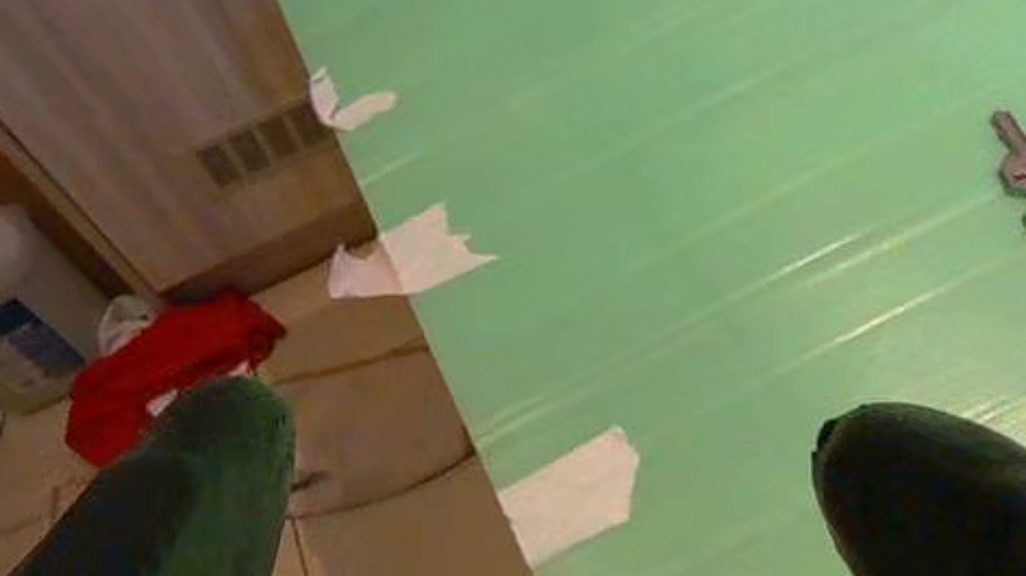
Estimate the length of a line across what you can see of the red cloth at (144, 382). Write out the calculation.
True size ≈ 25.1 cm
Endpoints: (65, 437), (256, 307)
Size in the image = sqrt((256 - 65)^2 + (437 - 307)^2) = 231 px
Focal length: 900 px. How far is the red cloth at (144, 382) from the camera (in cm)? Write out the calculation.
Distance from the camera = focal length * true size / size in the image = 900 * 25.1 / 231 = 97.8 cm
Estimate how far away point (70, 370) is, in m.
1.026
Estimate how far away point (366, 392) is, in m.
0.960
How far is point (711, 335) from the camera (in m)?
0.319
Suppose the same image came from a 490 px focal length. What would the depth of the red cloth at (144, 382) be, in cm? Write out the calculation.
Distance from the camera = focal length * true size / size in the image = 490 * 25.1 / 231 = 53.2 cm
